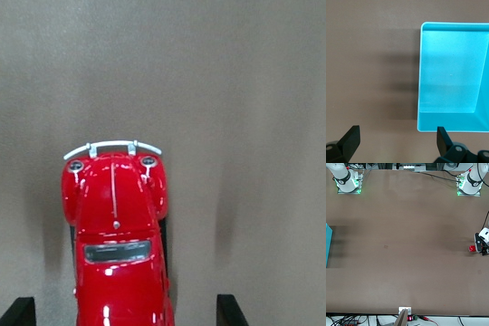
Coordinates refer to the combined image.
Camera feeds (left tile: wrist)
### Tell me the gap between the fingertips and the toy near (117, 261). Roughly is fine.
0.03 metres, roughly.

